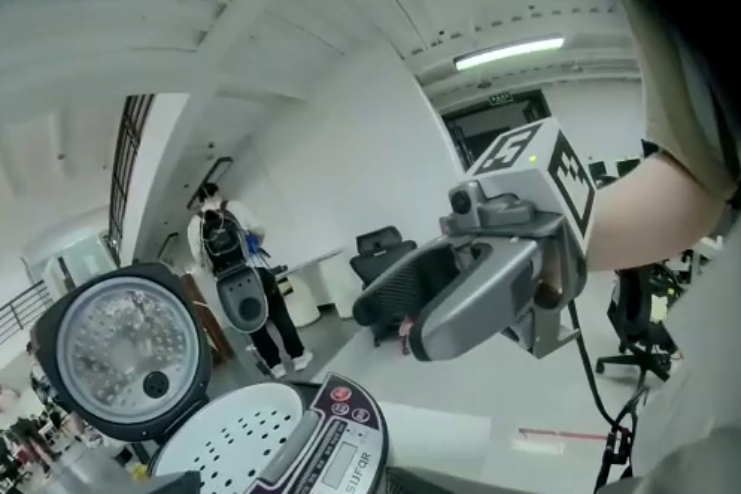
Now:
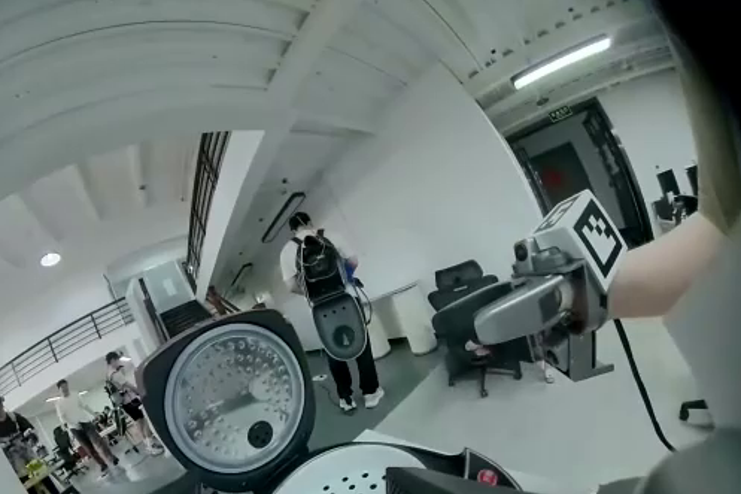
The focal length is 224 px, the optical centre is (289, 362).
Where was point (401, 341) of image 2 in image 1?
[330, 306]
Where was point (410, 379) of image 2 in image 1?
[338, 342]
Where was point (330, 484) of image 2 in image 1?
[227, 426]
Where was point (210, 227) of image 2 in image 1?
[132, 196]
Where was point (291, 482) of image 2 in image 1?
[189, 426]
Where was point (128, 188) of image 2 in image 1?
[47, 159]
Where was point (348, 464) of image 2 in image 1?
[242, 405]
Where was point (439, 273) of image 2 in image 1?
[360, 239]
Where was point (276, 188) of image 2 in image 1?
[202, 153]
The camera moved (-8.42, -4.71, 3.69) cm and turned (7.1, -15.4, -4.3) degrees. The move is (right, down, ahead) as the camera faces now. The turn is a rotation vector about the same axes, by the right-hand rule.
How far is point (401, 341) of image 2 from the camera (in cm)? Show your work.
Match in image 1: (330, 306)
Lens distortion: small
With the camera's turn undone = (330, 306) rotated by (-7.1, 15.4, 4.3) degrees = (399, 337)
Shift in y = 337 − 341 = -4 px, too small to triangulate
Depth ≈ 295.2 cm
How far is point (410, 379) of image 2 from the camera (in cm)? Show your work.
Match in image 1: (338, 342)
Lens distortion: too large to triangulate
Depth ≈ 188.6 cm
